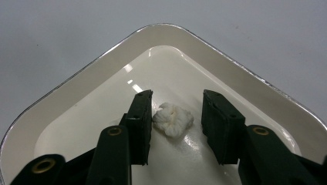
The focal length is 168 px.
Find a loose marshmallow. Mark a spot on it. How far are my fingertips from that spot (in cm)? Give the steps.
Where the fingertips would meet: at (176, 102), depth ~ 11.2 cm
Loose marshmallow: at (173, 118), depth ~ 10.0 cm
Forward = object depth - fingertip depth = 10.0 - 11.2 = -1.2 cm
Right of the fingertips ~ -0.3 cm
Down from the fingertips ~ 0.9 cm
Straight-line distance = sqrt(forward**2 + right**2 + down**2) = sqrt((-1.2)**2 + (-0.3)**2 + 0.9**2) = 1.5 cm
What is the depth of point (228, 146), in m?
0.07
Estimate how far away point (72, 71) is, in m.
0.15
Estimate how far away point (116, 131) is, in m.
0.07
